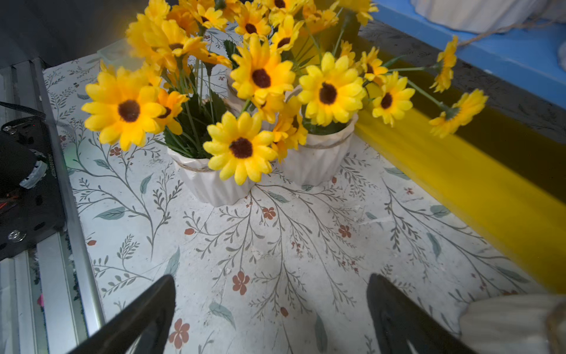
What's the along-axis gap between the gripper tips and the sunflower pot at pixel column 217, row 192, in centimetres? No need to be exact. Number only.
12

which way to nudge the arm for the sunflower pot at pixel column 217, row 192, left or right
left

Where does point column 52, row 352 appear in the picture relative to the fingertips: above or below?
below

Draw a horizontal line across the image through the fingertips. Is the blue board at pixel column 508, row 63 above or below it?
above

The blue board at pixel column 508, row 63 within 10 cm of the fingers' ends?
no

